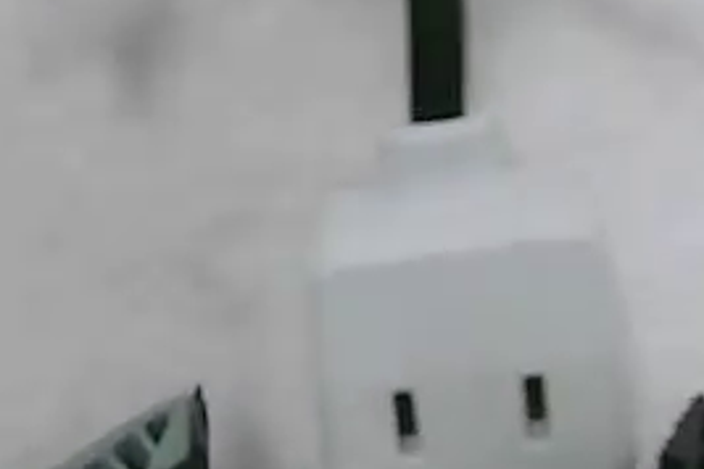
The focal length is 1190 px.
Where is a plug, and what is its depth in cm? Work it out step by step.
Pixel: (475, 388)
Endpoints: (324, 410), (628, 385)
Size in the image = √((628 - 324)² + (410 - 385)²) = 305 px
Physical size ≈ 2.9 cm
Distance = focal length · physical size / size in the image = 1190 · 2.9 / 305 = 11.3 cm
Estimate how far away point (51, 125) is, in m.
0.123
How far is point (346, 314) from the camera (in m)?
0.113
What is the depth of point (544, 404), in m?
0.113
